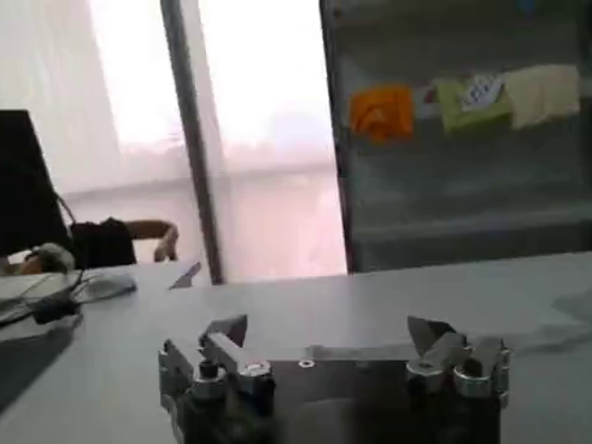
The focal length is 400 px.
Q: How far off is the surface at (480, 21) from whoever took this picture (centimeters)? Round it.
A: about 142 cm
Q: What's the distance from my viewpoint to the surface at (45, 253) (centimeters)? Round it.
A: about 161 cm
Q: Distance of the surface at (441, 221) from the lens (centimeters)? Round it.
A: about 124 cm
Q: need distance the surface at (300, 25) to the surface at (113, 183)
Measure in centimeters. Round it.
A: about 118 cm
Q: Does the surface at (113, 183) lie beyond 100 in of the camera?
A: no
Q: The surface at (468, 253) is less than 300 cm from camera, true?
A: yes
